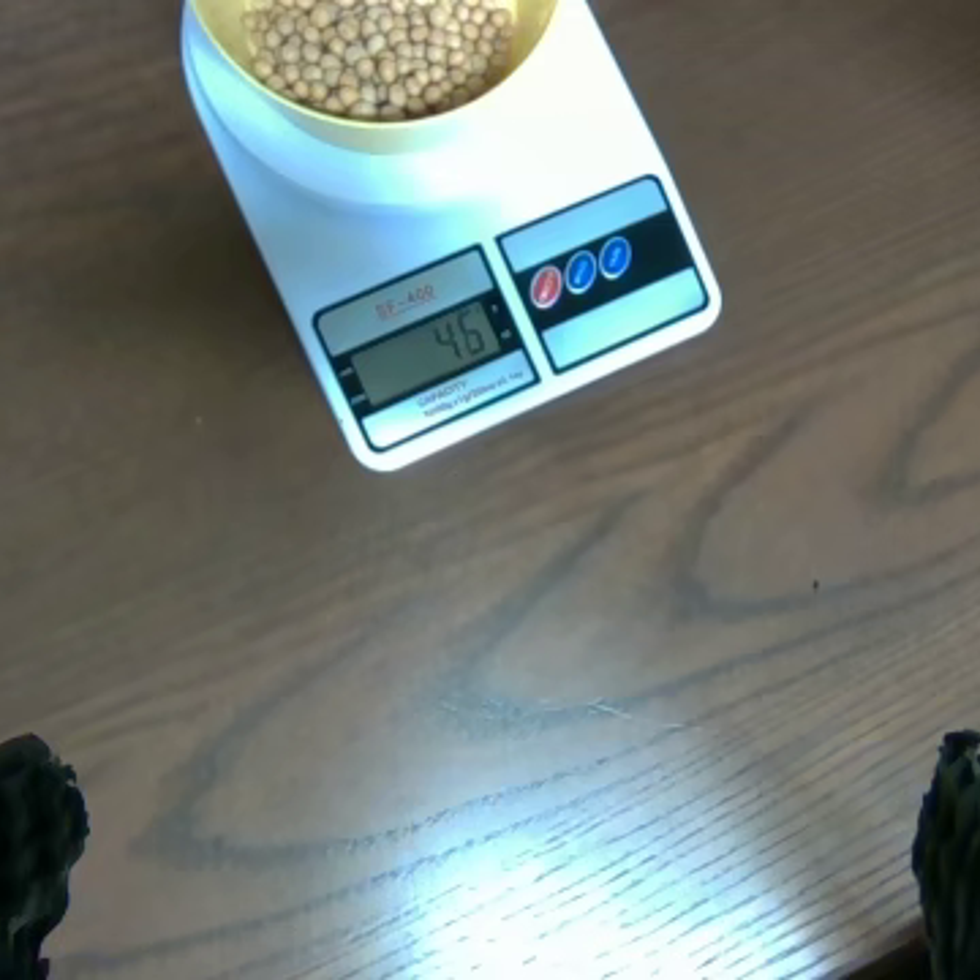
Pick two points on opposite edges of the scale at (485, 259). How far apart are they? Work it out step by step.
True span ≈ 15.0 cm
Edges: (263, 252), (628, 87)
Apparent span = √((628 - 263)² + (252 - 87)²) = 401 px
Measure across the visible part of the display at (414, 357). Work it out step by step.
True span ≈ 5.3 cm
Edges: (359, 381), (492, 325)
Apparent span = √((492 - 359)² + (381 - 325)²) = 144 px
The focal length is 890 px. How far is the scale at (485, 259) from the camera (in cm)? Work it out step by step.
Distance = focal length · true span / apparent span = 890 · 15.0 / 401 = 33.3 cm
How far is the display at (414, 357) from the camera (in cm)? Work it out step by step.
Distance = focal length · true span / apparent span = 890 · 5.3 / 144 = 32.8 cm
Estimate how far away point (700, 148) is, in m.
0.360
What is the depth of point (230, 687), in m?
0.319
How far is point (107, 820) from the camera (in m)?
0.310
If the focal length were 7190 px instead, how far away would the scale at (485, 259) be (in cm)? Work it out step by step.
Distance = focal length · true span / apparent span = 7190 · 15.0 / 401 = 269.0 cm
